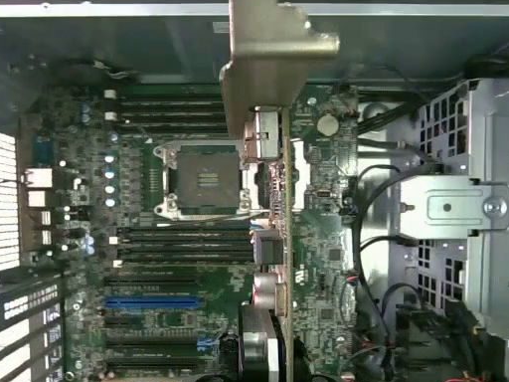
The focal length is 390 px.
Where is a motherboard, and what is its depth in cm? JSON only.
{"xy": [159, 216], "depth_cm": 37.4}
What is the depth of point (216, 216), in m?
0.374
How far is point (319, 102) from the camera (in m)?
0.369
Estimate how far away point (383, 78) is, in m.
0.355
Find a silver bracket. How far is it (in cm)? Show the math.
Location: (441, 206)
Endpoints: (456, 175), (456, 238)
Apparent size = 238 - 175 = 63 px
Physical size ≈ 4.8 cm
Depth = focal length · physical size / apparent size = 390 · 4.8 / 63 = 29.7 cm
